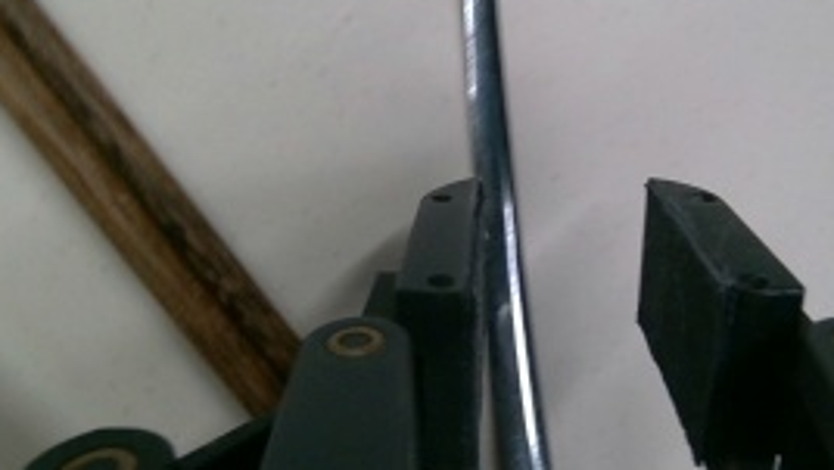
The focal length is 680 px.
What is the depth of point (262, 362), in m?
0.103
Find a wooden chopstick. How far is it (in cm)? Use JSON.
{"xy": [88, 150], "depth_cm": 9.1}
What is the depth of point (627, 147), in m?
0.138
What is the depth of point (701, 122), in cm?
14.7
